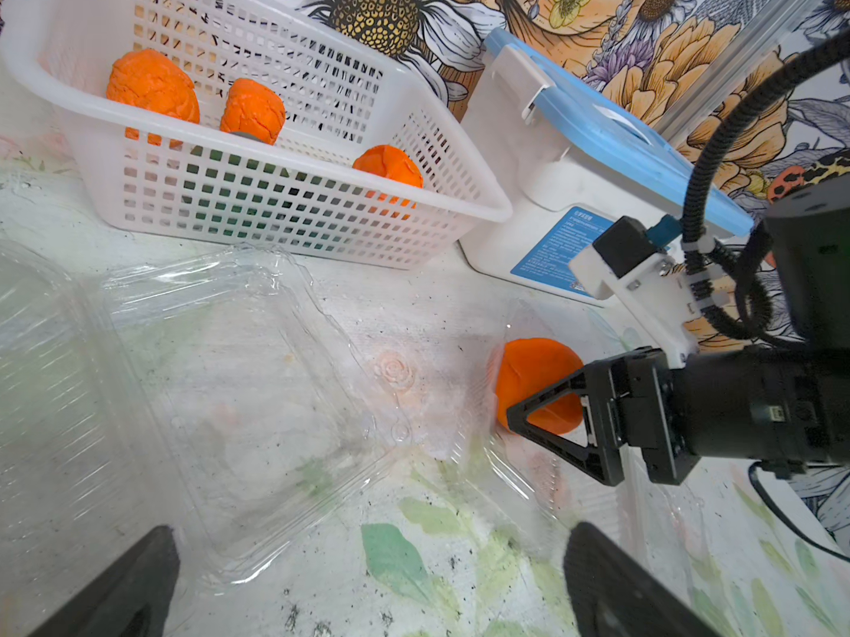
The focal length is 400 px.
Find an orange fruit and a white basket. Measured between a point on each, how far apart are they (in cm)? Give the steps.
Orange fruit: pixel (253, 108), depth ≈ 33.8 cm
White basket: pixel (198, 182), depth ≈ 25.2 cm
Offset across the image ≈ 8.8 cm
Depth offset = 33.8 − 25.2 = 8.6 cm
Total distance = √(offset across the image² + depth offset²) = √(8.8² + 8.6²) = 12.3 cm
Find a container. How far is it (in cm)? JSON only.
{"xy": [584, 167], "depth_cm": 36.3}
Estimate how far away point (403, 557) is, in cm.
23.2
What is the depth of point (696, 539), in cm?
36.2
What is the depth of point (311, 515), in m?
0.222
